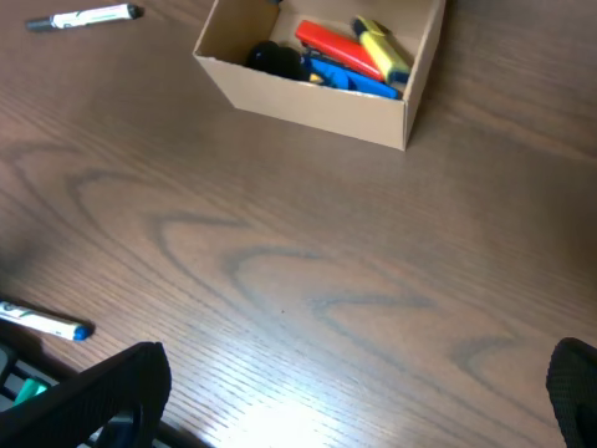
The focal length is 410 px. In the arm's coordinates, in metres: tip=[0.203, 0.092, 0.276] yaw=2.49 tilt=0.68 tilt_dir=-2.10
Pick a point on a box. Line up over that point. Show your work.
Box: at (373, 118)
Going straight down, the gripper lands at: (386, 337)
Error right in the image ≈ -0.008 m
Error up in the image ≈ 0.188 m
Image right, in the arm's axes = (cos(yaw), sin(yaw)) = (cos(2.49), sin(2.49)) = (-0.795, 0.606)
Image up, in the arm's axes = (-sin(yaw), cos(yaw)) = (-0.606, -0.795)
Move = error right * image right + error up * image up = -0.008 * (-0.795, 0.606) + 0.188 * (-0.606, -0.795) = (-0.108, -0.154) m
Goal = tip + move = (0.203, 0.092) + (-0.108, -0.154) = (0.095, -0.062) m
Distance to move = sqrt((-0.108)^2 + (-0.154)^2) = 0.188 m
Lined up before moving (within 0.02 m)? 0.188 >= 0.02, so no
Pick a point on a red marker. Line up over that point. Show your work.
Red marker: at (317, 37)
Going straight down, the gripper lands at: (386, 337)
Error right in the image ≈ -0.064 m
Error up in the image ≈ 0.288 m
Image right, in the arm's axes = (cos(yaw), sin(yaw)) = (cos(2.49), sin(2.49)) = (-0.795, 0.606)
Image up, in the arm's axes = (-sin(yaw), cos(yaw)) = (-0.606, -0.795)
Move = error right * image right + error up * image up = -0.064 * (-0.795, 0.606) + 0.288 * (-0.606, -0.795) = (-0.124, -0.268) m
Goal = tip + move = (0.203, 0.092) + (-0.124, -0.268) = (0.079, -0.176) m
Distance to move = sqrt((-0.124)^2 + (-0.268)^2) = 0.295 m
Lined up before moving (within 0.02 m)? 0.295 >= 0.02, so no
